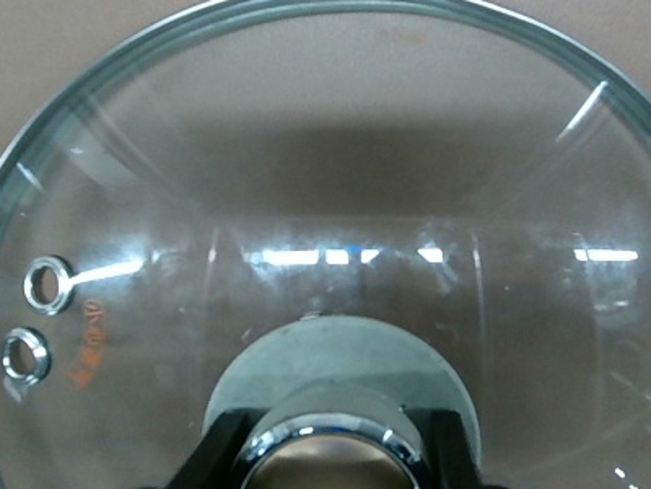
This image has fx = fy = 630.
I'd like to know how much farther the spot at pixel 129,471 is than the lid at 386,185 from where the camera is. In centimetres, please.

3.2cm.

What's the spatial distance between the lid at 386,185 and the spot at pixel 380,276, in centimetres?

2.7cm.

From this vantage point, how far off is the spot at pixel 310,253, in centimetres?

18.7cm.

